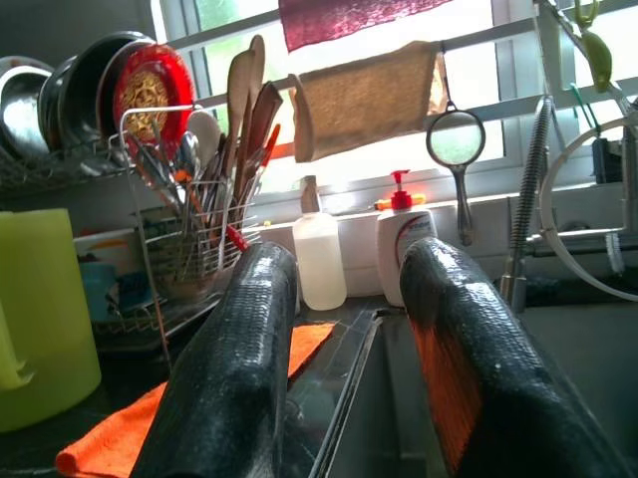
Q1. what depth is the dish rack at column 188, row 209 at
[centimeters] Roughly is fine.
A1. 50 cm

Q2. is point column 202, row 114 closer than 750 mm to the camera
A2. yes

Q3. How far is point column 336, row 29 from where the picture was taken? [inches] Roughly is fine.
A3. 23 in

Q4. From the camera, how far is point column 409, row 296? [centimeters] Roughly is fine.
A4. 9 cm

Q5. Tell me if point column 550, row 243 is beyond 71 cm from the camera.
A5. no

